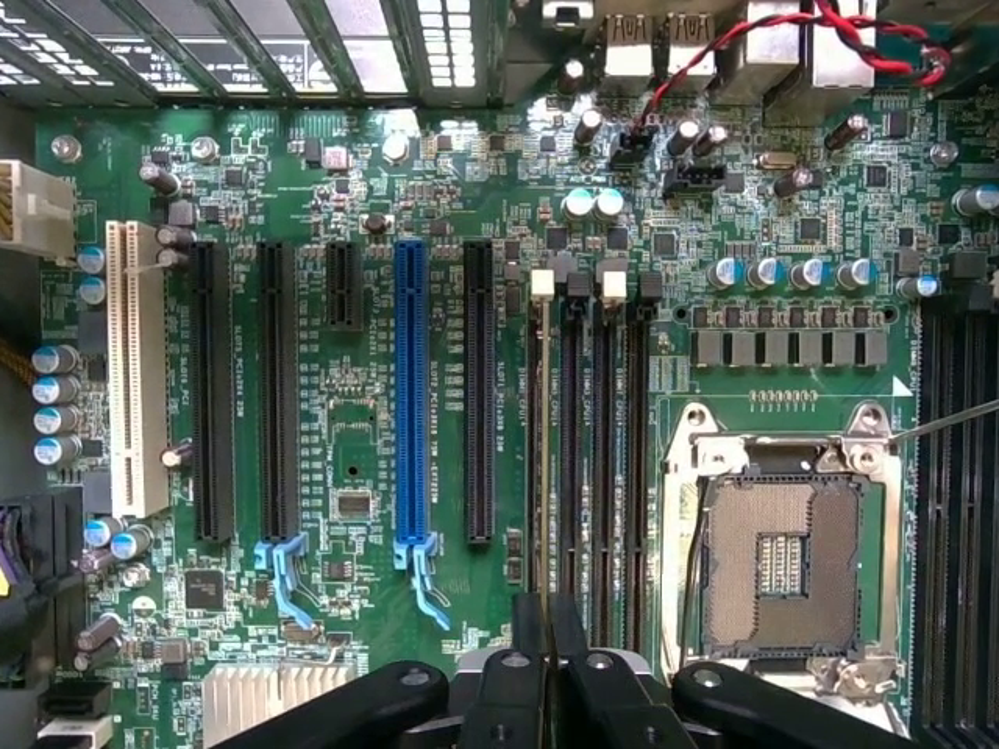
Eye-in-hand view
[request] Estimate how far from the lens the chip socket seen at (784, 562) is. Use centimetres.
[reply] It's about 19.5 cm away.
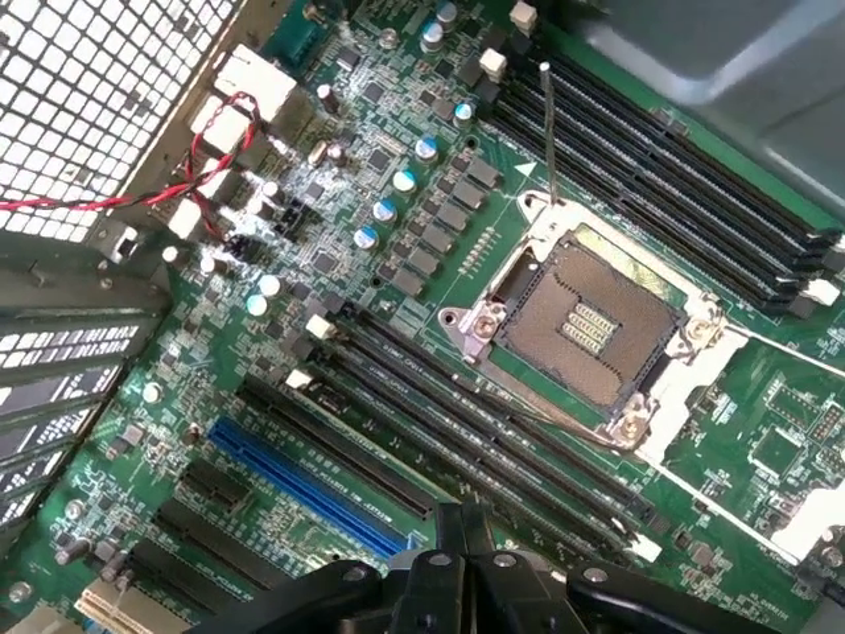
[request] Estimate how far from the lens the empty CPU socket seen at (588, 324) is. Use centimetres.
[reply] It's about 20.8 cm away.
